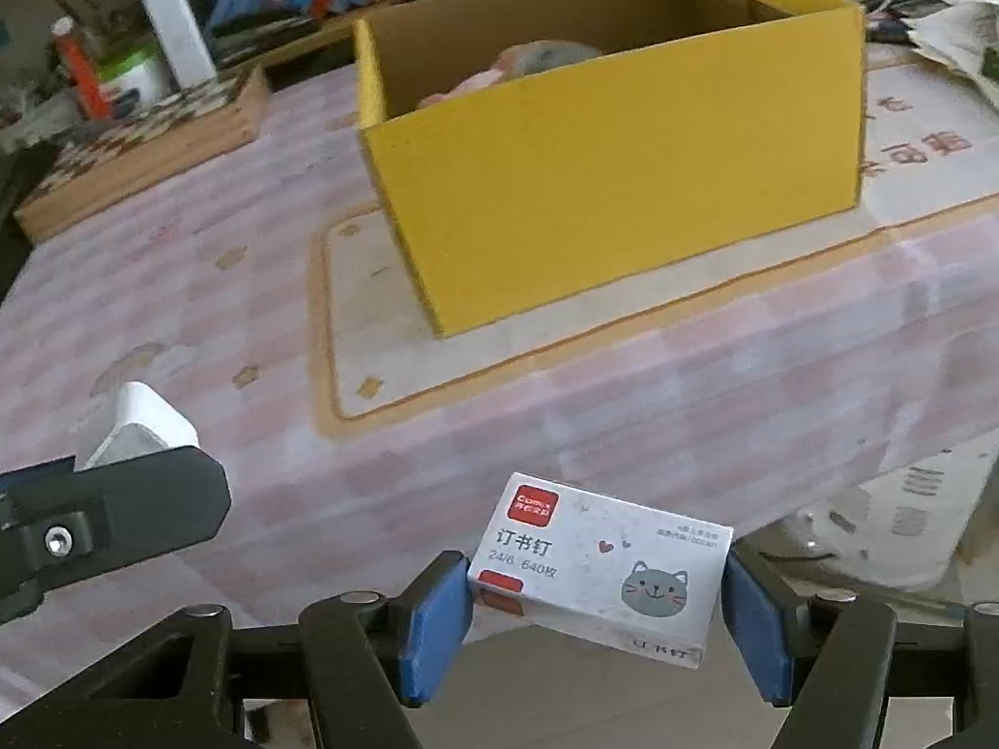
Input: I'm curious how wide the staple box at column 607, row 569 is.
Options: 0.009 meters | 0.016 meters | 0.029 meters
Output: 0.029 meters
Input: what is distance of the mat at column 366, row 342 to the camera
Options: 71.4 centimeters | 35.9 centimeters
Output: 35.9 centimeters
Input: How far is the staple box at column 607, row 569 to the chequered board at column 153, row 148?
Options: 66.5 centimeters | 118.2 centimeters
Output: 66.5 centimeters
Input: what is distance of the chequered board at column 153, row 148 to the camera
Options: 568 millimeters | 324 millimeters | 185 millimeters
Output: 568 millimeters
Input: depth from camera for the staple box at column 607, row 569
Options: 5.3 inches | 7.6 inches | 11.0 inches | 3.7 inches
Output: 5.3 inches
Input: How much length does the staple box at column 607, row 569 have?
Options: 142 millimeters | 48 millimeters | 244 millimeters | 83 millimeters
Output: 48 millimeters
